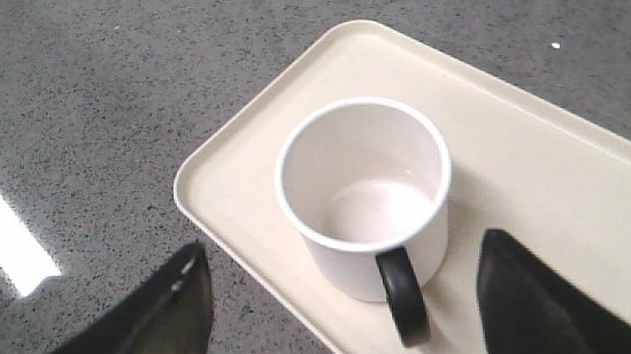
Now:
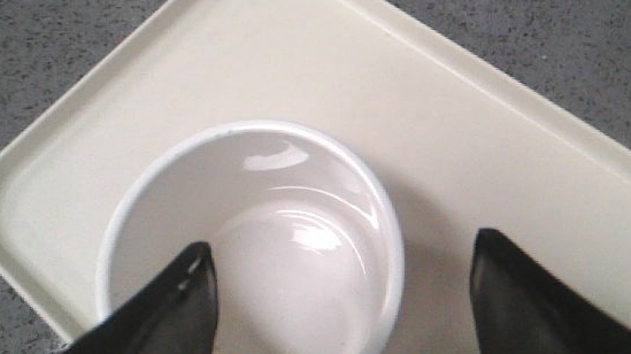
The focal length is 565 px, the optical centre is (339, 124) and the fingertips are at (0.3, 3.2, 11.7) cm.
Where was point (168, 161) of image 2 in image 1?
[303, 130]
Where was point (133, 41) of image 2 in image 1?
[276, 84]
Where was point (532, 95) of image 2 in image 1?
[550, 107]
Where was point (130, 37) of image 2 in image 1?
[273, 82]
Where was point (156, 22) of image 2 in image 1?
[289, 73]
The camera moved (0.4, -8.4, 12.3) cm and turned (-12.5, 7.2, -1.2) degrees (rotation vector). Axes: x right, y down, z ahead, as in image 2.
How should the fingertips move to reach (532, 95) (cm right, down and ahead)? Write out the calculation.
Match in image 1: (550, 107)
Lens distortion: small
With the camera's turn undone = (550, 107) rotated by (12.5, -7.2, 1.2) degrees = (479, -13)
Disparity in y = -13 − 95 = -108 px
Pixels from centre = -13 − 124 = -137 px
Depth = (focal length × move down − pixels from centre × move ahead) ÷ disparity = (565 × (-8.4) − (-137) × 12.3) ÷ (-108) = (-4746 − (-1685.1)) ÷ (-108) = -3060.9 ÷ (-108) = 28.3 cm
Right of the camera = (x − centre x) × depth ÷ focal length = (532 − 339) × 28.3 ÷ 565 = 9.7 cm
Down from the camera = (y − centre y) × depth ÷ focal length = (95 − 124) × 28.3 ÷ 565 = -1.5 cm
From the fingertips = (right, down, depth) − fingertips = (9.7, -1.5, 28.3) − (0.3, 3.2, 11.7) = (9.4, -4.7, 16.6) cm
Between the fingers? no
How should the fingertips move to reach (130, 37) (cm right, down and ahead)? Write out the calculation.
Match in image 1: (273, 82)
Lens distortion: small
With the camera's turn undone = (273, 82) rotated by (12.5, -7.2, 1.2) degrees = (197, -51)
Disparity in y = -51 − 37 = -88 px
Pixels from centre = -51 − 124 = -175 px
Depth = (focal length × move down − pixels from centre × move ahead) ÷ disparity = (565 × (-8.4) − (-175) × 12.3) ÷ (-88) = (-4746 − (-2152.5)) ÷ (-88) = -2593.5 ÷ (-88) = 29.5 cm
Right of the camera = (x − centre x) × depth ÷ focal length = (130 − 339) × 29.5 ÷ 565 = -10.9 cm
Down from the camera = (y − centre y) × depth ÷ focal length = (37 − 124) × 29.5 ÷ 565 = -4.5 cm
From the fingertips = (right, down, depth) − fingertips = (-10.9, -4.5, 29.5) − (0.3, 3.2, 11.7) = (-11.2, -7.7, 17.8) cm
Between the fingers? no
